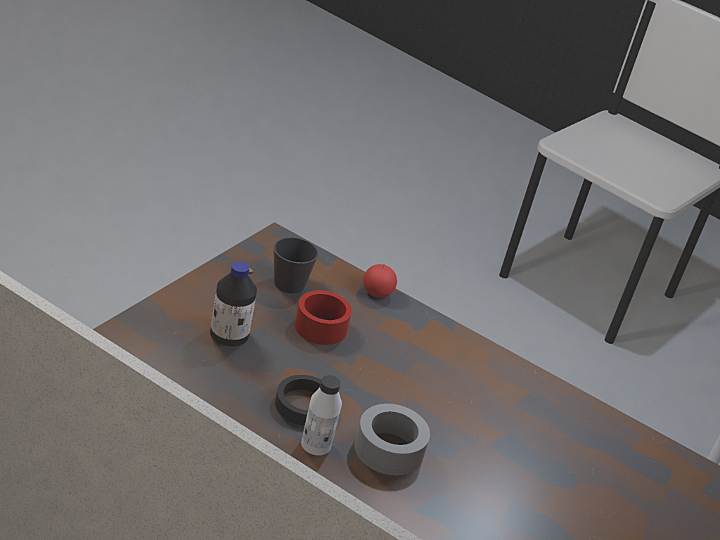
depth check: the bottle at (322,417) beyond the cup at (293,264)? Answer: No.
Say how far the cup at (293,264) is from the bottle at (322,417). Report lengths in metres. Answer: About 0.41 metres.
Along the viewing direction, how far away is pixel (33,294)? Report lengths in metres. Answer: About 1.58 metres.
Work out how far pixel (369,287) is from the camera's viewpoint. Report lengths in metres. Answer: About 2.12 metres.
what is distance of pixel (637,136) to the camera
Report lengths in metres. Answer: About 3.34 metres.
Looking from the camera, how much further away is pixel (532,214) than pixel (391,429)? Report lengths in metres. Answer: About 1.94 metres.
